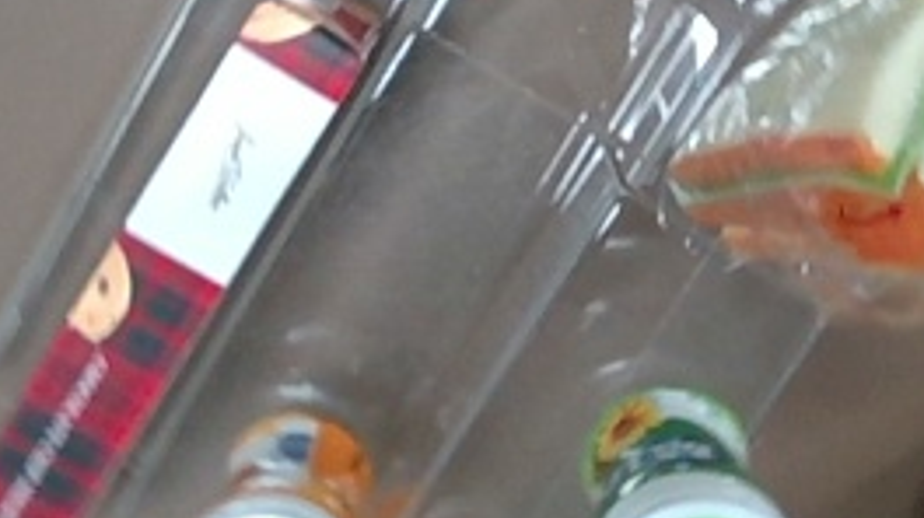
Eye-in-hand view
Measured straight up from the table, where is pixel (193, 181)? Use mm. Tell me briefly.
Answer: Its height is 111 mm.
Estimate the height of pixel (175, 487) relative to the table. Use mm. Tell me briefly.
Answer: It's 0 mm up.
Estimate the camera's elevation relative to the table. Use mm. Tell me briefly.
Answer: It's 544 mm up.
